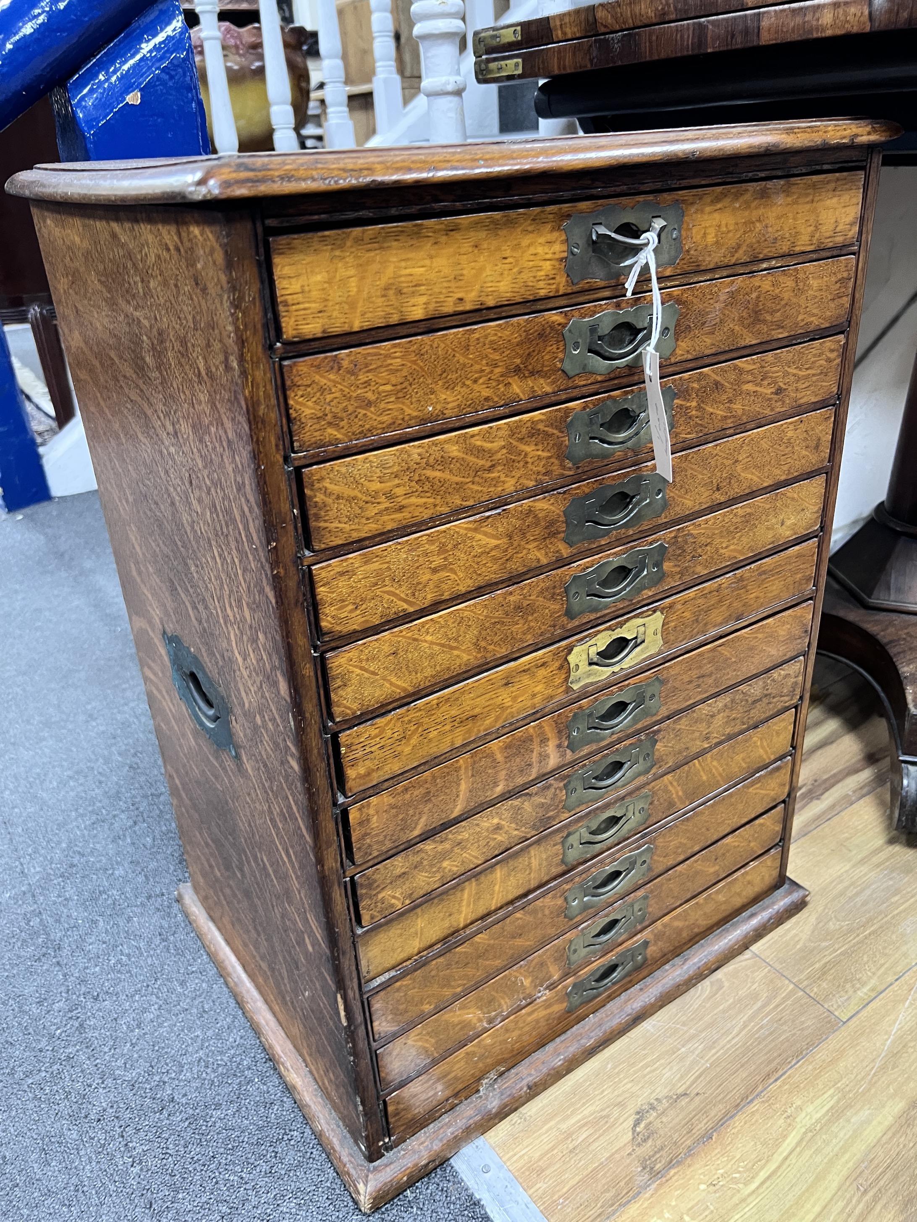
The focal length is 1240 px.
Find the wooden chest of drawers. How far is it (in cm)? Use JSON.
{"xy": [468, 576], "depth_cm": 78.9}
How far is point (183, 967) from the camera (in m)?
1.174
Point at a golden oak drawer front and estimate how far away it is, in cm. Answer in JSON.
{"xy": [544, 251], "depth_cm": 73.4}
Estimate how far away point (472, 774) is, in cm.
85.9
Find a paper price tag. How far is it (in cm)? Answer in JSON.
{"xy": [657, 414], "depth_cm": 79.1}
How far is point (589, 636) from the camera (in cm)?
88.5
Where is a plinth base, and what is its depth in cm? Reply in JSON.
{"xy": [510, 1084], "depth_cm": 101.4}
